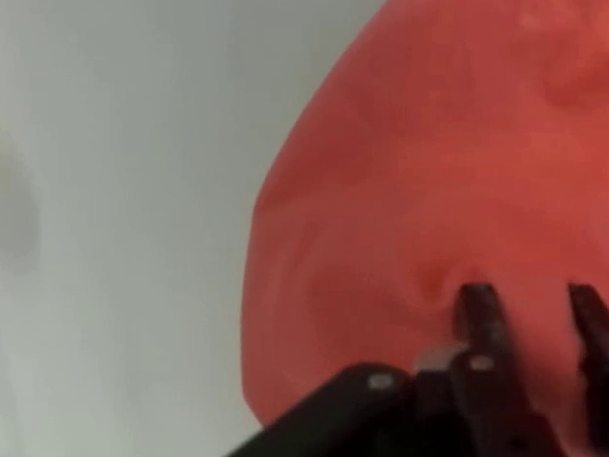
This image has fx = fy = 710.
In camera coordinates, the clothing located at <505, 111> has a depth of 18.1 centimeters.
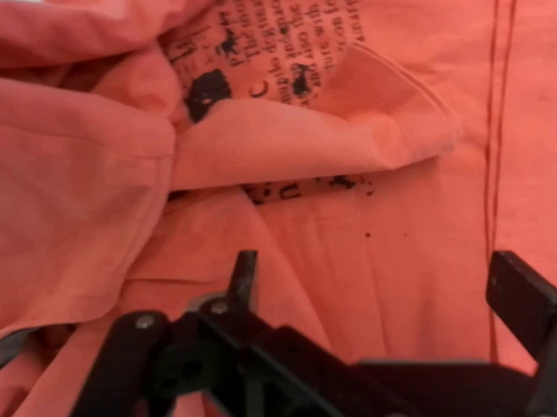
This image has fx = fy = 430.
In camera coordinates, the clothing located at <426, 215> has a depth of 21.9 centimeters.
